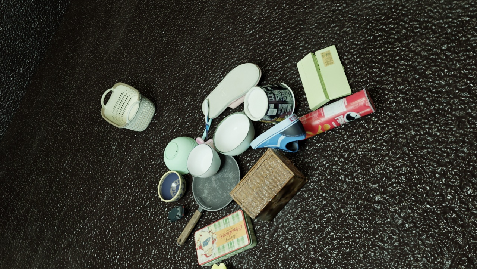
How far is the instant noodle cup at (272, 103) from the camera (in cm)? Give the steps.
Edge pixels: (243, 103), (295, 103)
Real size ~ 16.2 cm
Size in pixels = 295 - 243 = 52 px
Focal length ~ 340 px
Distance from the camera = focal length * real size / size in pixels = 340 * 16.2 / 52 = 105.9 cm
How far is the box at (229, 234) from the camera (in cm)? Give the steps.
Edge pixels: (196, 250), (252, 225)
Real size ~ 19.3 cm
Size in pixels = sqrt((252 - 196)**2 + (250 - 225)**2) = 61 px
Distance from the camera = focal length * real size / size in pixels = 340 * 19.3 / 61 = 107.6 cm
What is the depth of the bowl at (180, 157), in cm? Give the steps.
Edge pixels: (184, 136), (173, 170)
Real size ~ 13.5 cm
Size in pixels = sqrt((184 - 173)**2 + (170 - 136)**2) = 36 px
Distance from the camera = focal length * real size / size in pixels = 340 * 13.5 / 36 = 127.5 cm
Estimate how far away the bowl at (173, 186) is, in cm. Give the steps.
Edge pixels: (171, 170), (171, 202)
Real size ~ 11.4 cm
Size in pixels = 202 - 170 = 32 px
Distance from the camera = focal length * real size / size in pixels = 340 * 11.4 / 32 = 121.1 cm
